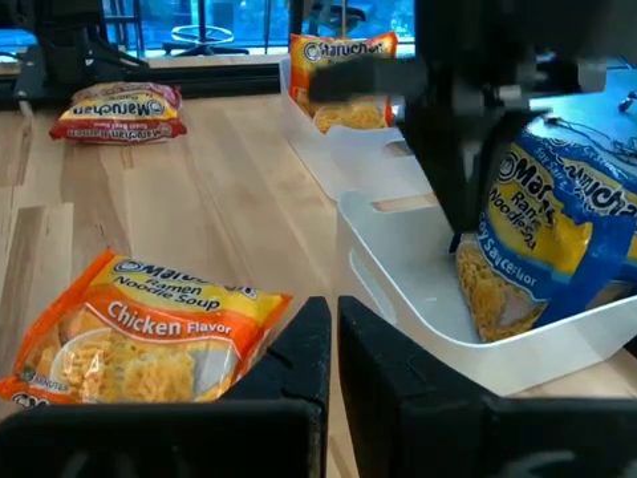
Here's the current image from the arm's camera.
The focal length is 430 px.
If you read the photo like a line of Hebrew text, does the red-and-yellow Maruchan noodle packet at x=121, y=113 come before or after the middle?

After.

If this photo were rotated 180 degrees, which side would the red-and-yellow Maruchan noodle packet at x=121, y=113 be on, left or right?

Right.

